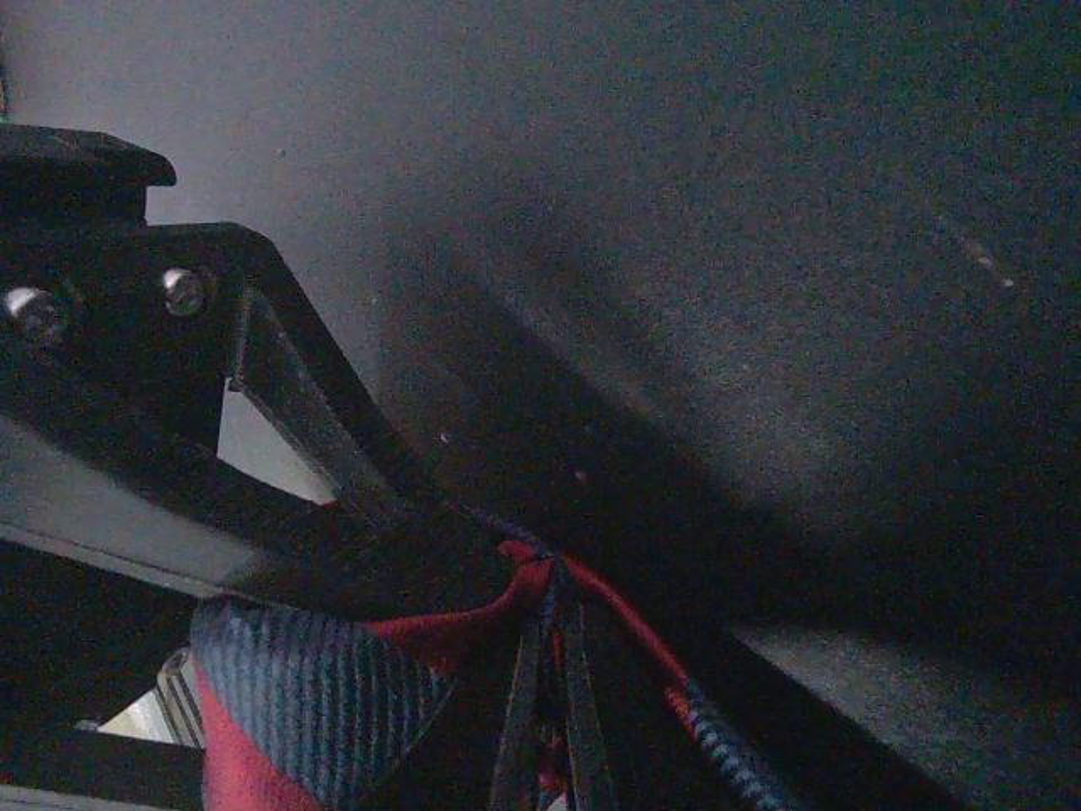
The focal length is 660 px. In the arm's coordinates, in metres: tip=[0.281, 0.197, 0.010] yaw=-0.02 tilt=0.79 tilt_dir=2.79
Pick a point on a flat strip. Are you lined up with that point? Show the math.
Flat strip: at (321, 693)
Where the gripper would land if it went straight down: (552, 637)
Error right in the image ≈ -0.004 m
Error up in the image ≈ 0.006 m (as if seen from straight overhead; perspective puts the point's pixel below the landing spot)
Image right, in the arm's axes = (cos(yaw), sin(yaw)) = (cos(-0.02), sin(-0.02)) = (1.000, -0.020)
Image up, in the arm's axes = (-sin(yaw), cos(yaw)) = (0.020, 1.000)
Move = error right · image right + error up · image up = -0.004 · (1.000, -0.020) + 0.006 · (0.020, 1.000) = (-0.004, 0.006) m
Goal = tip + move = (0.281, 0.197) + (-0.004, 0.006) = (0.277, 0.203) m
Length of the move = √((-0.004)² + 0.006²) = 0.007 m
Lined up (within 0.02 m)? 0.007 < 0.02, so yes
